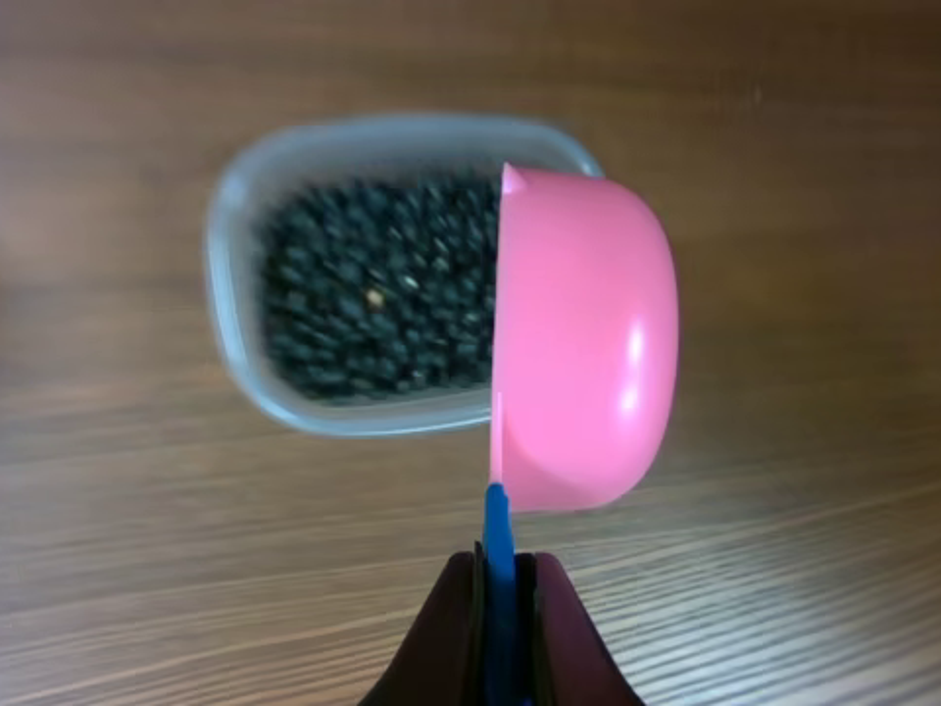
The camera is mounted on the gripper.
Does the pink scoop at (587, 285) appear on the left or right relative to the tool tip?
Right

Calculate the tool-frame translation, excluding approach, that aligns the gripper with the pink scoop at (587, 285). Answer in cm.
1.5cm to the right / 3.4cm up

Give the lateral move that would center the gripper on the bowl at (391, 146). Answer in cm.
4.6cm to the left

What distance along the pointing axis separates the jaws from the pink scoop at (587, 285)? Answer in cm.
About 3.7cm

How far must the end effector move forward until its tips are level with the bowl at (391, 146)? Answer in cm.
About 18.7cm

